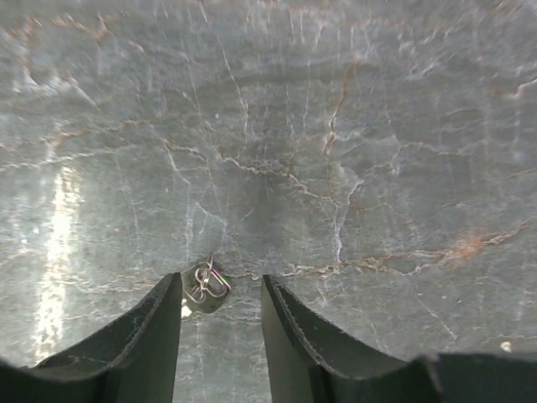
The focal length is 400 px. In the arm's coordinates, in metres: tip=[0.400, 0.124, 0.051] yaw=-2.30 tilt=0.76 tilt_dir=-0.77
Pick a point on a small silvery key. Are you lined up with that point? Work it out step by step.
Small silvery key: pixel (206, 288)
Spot straight below the gripper: (219, 264)
Gap right in the image ~ -0.006 m
Gap up in the image ~ -0.012 m
Image right, in the arm's axes = (cos(yaw), sin(yaw)) = (cos(-2.30), sin(-2.30)) = (-0.666, -0.746)
Image up, in the arm's axes = (-sin(yaw), cos(yaw)) = (0.746, -0.666)
Move = gap right * image right + gap up * image up = -0.006 * (-0.666, -0.746) + (-0.012) * (0.746, -0.666) = (-0.005, 0.012) m
Goal = tip + move = (0.400, 0.124) + (-0.005, 0.012) = (0.395, 0.136) m
Length of the move = sqrt((-0.005)**2 + 0.012**2) = 0.013 m
Lined up (within 0.02 m)? 0.013 < 0.02, so yes
